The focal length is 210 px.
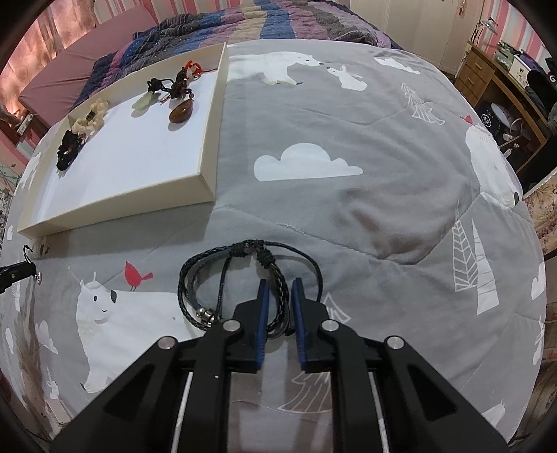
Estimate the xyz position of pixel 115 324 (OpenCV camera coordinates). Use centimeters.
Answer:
(-12.6, 7.3, 11.7)

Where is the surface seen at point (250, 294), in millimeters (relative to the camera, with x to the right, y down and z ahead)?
(-17, 40, 125)

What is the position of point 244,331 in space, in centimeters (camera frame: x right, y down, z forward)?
(-1.3, 3.9, 7.4)

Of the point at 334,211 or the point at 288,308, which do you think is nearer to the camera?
the point at 288,308

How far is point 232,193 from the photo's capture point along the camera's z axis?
0.493 feet

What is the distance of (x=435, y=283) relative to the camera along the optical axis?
0.119 metres

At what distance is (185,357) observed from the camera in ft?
0.197

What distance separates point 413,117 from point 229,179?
7.76 inches

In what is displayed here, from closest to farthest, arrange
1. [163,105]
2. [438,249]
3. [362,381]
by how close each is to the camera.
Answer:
[362,381]
[438,249]
[163,105]

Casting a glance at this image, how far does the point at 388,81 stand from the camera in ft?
0.647

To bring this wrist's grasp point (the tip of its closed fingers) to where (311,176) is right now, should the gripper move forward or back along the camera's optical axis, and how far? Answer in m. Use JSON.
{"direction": "forward", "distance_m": 0.023}

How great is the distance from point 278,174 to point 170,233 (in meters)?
0.090

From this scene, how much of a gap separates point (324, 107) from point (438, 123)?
0.136 m

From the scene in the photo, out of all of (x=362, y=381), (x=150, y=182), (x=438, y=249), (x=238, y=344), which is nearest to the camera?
(x=362, y=381)

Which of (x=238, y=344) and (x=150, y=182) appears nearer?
(x=238, y=344)

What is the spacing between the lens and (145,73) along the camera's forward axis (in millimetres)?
205

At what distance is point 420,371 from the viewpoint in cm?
4.5

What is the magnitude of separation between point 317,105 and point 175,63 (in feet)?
0.706

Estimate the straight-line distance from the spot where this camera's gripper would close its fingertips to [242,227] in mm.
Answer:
47

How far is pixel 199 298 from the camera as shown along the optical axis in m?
0.125

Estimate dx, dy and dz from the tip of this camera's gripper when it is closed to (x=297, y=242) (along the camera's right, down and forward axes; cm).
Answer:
(1.1, -2.8, 0.6)

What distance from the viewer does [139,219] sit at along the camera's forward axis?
14.6 cm

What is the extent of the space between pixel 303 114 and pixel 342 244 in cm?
12.3

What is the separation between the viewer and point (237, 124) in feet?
0.578

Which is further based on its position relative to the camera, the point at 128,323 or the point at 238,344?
the point at 128,323

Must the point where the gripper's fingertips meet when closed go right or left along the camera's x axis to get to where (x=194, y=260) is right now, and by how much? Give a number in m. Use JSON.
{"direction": "left", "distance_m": 0.055}

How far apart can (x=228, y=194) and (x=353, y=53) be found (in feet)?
0.964
